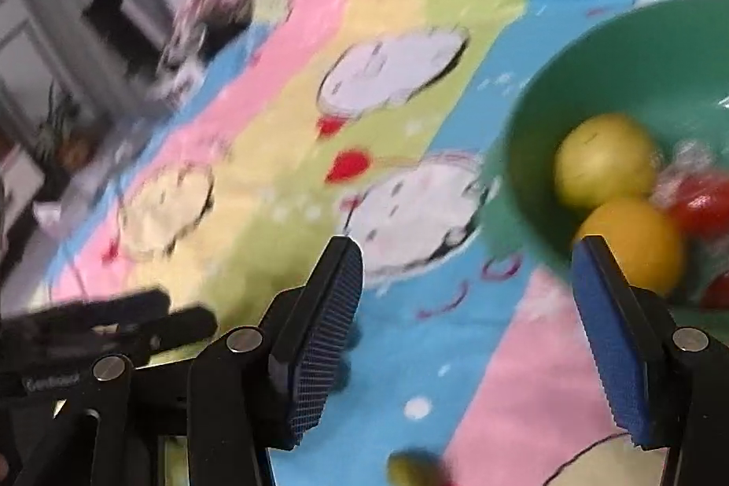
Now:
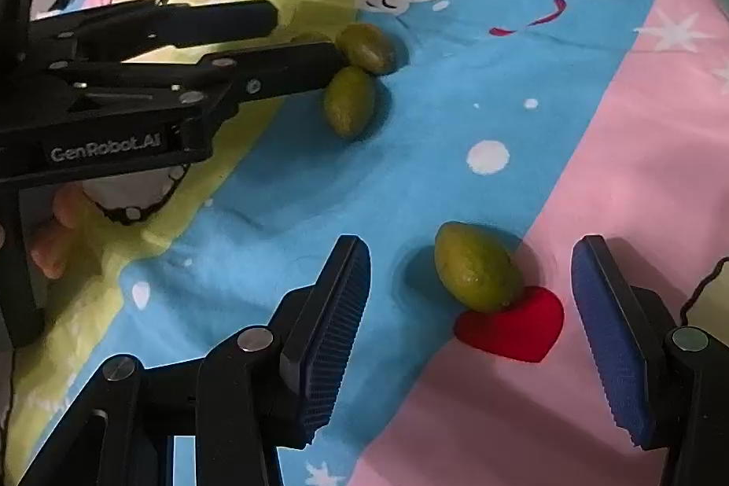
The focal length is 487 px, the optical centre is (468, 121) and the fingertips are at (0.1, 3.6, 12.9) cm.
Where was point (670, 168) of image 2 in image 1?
[532, 410]
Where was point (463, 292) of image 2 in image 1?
out of view
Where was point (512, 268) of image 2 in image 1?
[431, 478]
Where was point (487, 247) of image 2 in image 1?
[415, 468]
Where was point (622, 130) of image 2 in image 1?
[502, 385]
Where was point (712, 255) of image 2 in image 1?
[556, 463]
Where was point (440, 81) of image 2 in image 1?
[384, 355]
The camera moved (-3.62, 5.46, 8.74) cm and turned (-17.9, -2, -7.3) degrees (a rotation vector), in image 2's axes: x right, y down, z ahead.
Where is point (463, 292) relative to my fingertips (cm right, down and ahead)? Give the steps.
In image 1: out of view, so can't triangulate
Depth ≈ 11.6 cm
Right of the camera ≈ -0.1 cm
Down from the camera ≈ 4.3 cm
From the fingertips = (right, down, depth) - fingertips = (-0.1, 4.3, 11.6) - (0.1, 3.6, 12.9) = (-0.2, 0.7, -1.3) cm
If I closed now, would that point be between the fingertips? yes
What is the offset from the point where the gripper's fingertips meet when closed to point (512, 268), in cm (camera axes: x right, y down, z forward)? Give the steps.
In image 1: (431, 478)
Lens distortion: too large to triangulate
Depth ≈ 11.9 cm
Right of the camera = (x - centre x) × depth / focal length = (512 - 468) × 11.9 / 487 = 1.1 cm
Down from the camera = (y - centre y) × depth / focal length = (268 - 121) × 11.9 / 487 = 3.6 cm
From the fingertips = (right, down, depth) - fingertips = (1.1, 3.6, 11.9) - (0.1, 3.6, 12.9) = (1.0, 0.0, -1.0) cm
If I closed now, would that point be between the fingertips? yes
